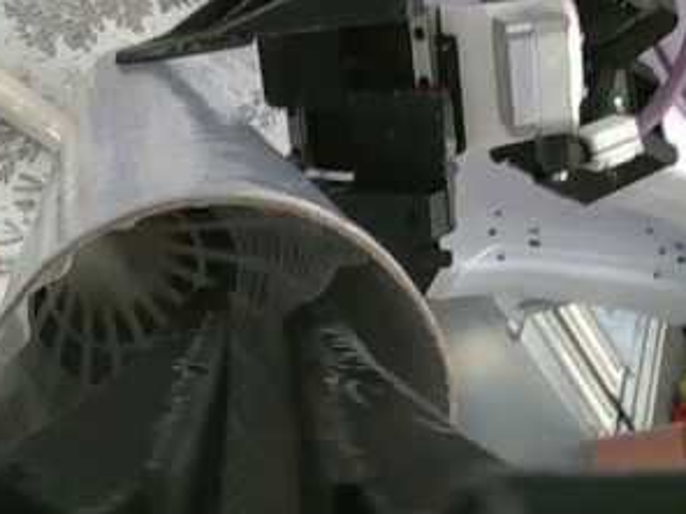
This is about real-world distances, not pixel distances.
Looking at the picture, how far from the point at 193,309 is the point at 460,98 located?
259 mm

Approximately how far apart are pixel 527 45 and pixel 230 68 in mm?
452

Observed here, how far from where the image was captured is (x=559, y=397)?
102.1cm

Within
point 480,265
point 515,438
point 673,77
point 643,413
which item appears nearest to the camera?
point 673,77

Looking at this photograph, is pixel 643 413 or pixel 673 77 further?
pixel 643 413

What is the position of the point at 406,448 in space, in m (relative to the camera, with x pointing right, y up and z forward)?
(0.006, -0.017, 0.083)

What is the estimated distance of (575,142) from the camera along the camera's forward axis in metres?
0.337

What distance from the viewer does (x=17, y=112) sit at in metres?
0.544

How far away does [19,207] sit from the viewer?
0.548 meters

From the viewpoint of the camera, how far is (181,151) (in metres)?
0.145

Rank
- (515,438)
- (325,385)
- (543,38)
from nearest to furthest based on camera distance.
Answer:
1. (325,385)
2. (543,38)
3. (515,438)

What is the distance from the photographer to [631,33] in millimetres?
408

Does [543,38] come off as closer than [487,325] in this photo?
Yes

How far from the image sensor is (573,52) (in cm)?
32.0

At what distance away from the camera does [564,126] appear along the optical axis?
0.326m

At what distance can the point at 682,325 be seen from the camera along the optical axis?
0.660 m

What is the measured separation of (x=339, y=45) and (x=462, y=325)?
56.3 cm

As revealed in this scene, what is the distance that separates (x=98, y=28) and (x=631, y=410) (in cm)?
81.3

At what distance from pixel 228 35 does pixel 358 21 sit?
52 millimetres

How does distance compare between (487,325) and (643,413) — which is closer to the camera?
(487,325)

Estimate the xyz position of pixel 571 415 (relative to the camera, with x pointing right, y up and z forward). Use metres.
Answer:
(0.249, -0.173, 1.032)

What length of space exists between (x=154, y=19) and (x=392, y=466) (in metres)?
0.665

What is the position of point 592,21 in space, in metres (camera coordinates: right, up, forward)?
(0.107, 0.102, 0.393)
